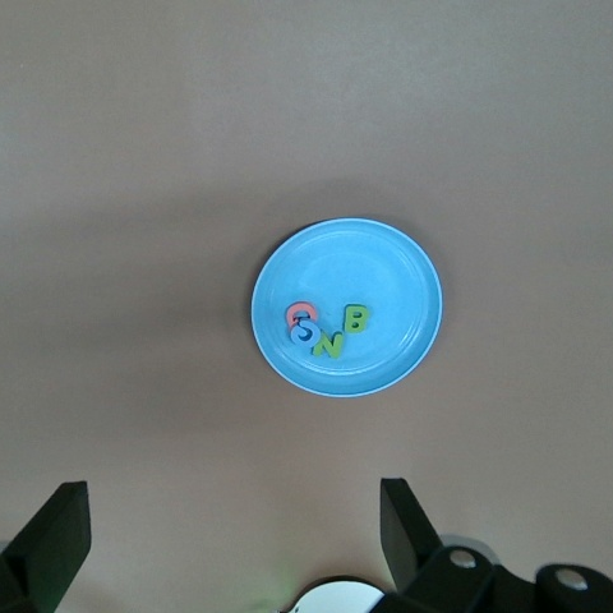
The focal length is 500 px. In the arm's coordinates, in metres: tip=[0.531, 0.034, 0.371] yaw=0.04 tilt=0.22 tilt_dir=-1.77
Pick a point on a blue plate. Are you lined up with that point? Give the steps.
Blue plate: at (348, 296)
Spot straight below the gripper: (270, 255)
Offset right in the image ≈ 0.081 m
Offset up in the image ≈ -0.051 m
Image right, in the arm's axes = (cos(yaw), sin(yaw)) = (cos(0.04), sin(0.04)) = (0.999, 0.040)
Image up, in the arm's axes = (-sin(yaw), cos(yaw)) = (-0.040, 0.999)
Move = offset right × image right + offset up × image up = 0.081 × (0.999, 0.040) + (-0.051) × (-0.040, 0.999) = (0.083, -0.048) m
Goal = tip + move = (0.531, 0.034) + (0.083, -0.048) = (0.614, -0.014) m
Length of the move = √(0.083² + (-0.048)²) = 0.096 m
Lined up (within 0.02 m)? 0.096 ≥ 0.02, so no
